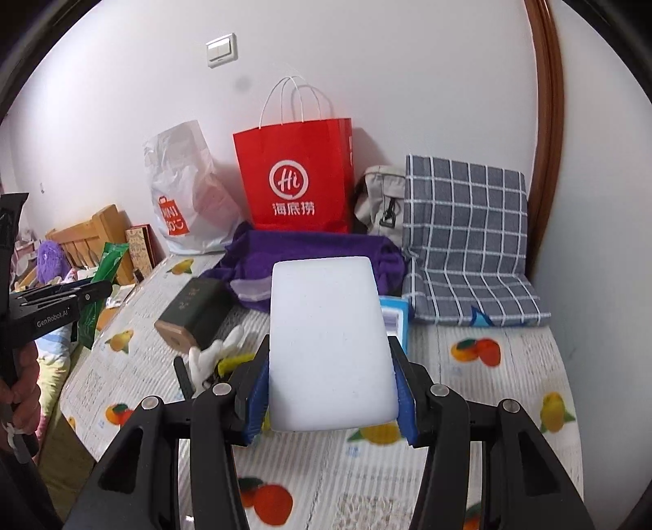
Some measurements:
(1) Which of these is closer to the viewer: the purple towel near x=250, y=258 or the green packet near x=116, y=251?
Solution: green packet
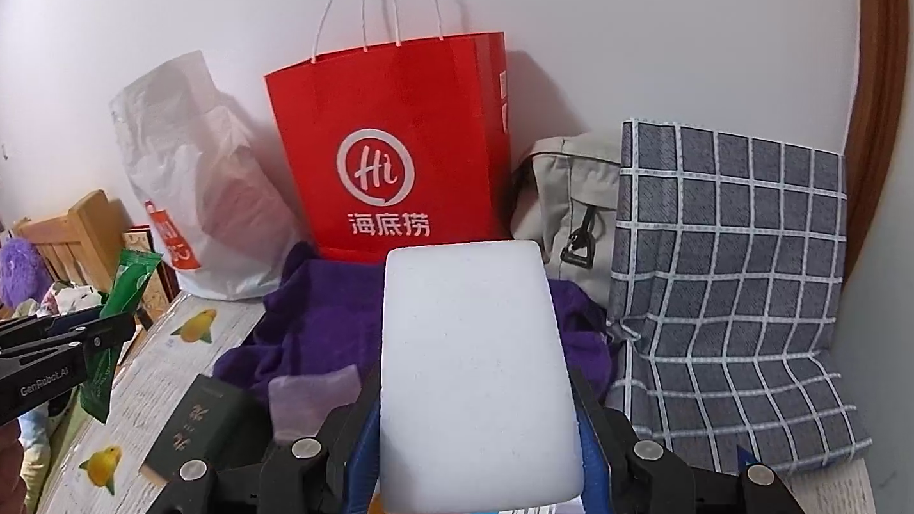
(2) Which of these is closer to the viewer: the purple towel near x=322, y=321 or the grey checked cloth near x=731, y=228?
Solution: grey checked cloth
